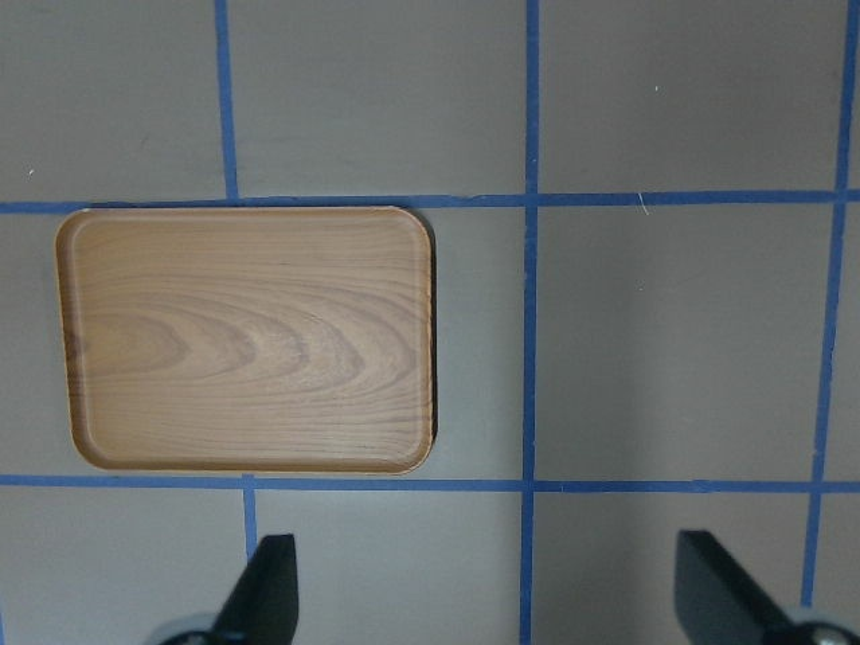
Must the end effector translate rightward to align with the tray at pixel <243, 339>?
Options: No | Yes
No
How far is it, along the gripper's heading, from the fingertips to the tray at pixel <243, 339>?
Options: 14.5 inches | 6.8 inches | 30.6 inches | 3.2 inches
14.5 inches
